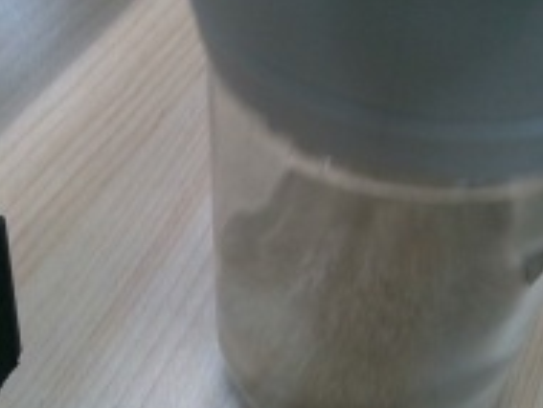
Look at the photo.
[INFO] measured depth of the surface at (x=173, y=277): 19.3 cm
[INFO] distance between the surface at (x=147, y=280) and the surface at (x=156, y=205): 2.7 cm
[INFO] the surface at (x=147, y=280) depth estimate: 19.2 cm
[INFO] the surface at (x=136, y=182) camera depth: 21.1 cm
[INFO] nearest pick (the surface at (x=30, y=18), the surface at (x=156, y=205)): the surface at (x=156, y=205)
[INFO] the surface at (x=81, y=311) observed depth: 18.6 cm
